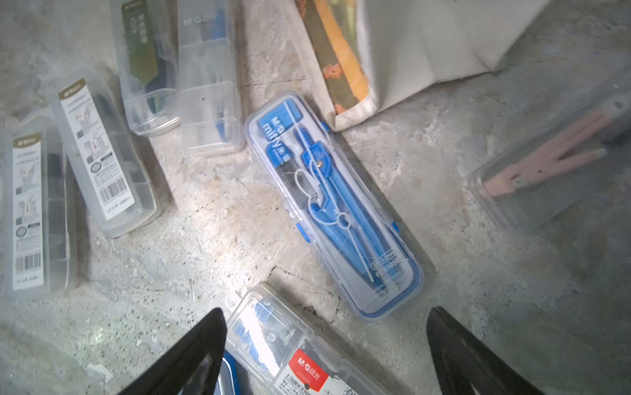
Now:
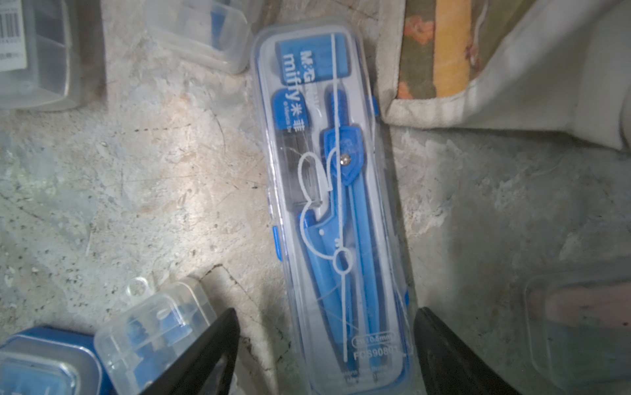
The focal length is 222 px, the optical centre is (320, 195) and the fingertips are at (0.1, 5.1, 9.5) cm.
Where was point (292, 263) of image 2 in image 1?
[315, 238]
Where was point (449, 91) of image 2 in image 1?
[364, 95]
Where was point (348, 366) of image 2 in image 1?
[375, 283]
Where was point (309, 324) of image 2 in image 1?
[341, 270]
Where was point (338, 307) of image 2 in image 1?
[353, 249]
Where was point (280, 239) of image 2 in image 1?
[303, 228]
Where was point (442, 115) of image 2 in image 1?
[366, 110]
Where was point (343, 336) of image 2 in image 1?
[365, 266]
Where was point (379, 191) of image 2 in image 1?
[349, 170]
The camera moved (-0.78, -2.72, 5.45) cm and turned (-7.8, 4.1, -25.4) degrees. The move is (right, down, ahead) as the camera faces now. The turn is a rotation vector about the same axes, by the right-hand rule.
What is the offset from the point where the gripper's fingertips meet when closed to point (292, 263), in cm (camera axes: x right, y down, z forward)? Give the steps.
Match in image 1: (315, 238)
Lens distortion: small
With the camera's turn undone = (315, 238) rotated by (7.8, -4.1, 25.4) degrees = (288, 199)
Shift in y = 199 - 263 = -64 px
Pixels from centre = 199 - 195 = 4 px
Depth = (focal length * move down - pixels from centre * move ahead) / shift = (222 * (-2.72) - 4 * 5.45) / (-64) = (-603.84 - 21.8) / (-64) = -625.64 / (-64) = 9.8 cm
Right of the camera ~ -1.3 cm
Down from the camera ~ 2.8 cm
From the fingertips = (right, down, depth) - fingertips = (-1.3, 2.8, 9.8) - (0.1, 5.1, 9.5) = (-1.4, -2.3, 0.3) cm
Between the fingers? no
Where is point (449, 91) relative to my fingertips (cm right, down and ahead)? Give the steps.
Match in image 1: (364, 95)
Lens distortion: small, but non-square pixels can throw off triangulation
Depth ~ 10.7 cm
Right of the camera ~ 6.2 cm
Down from the camera ~ -4.7 cm
From the fingertips = (right, down, depth) - fingertips = (6.2, -4.7, 10.7) - (0.1, 5.1, 9.5) = (6.1, -9.8, 1.2) cm
Between the fingers? no
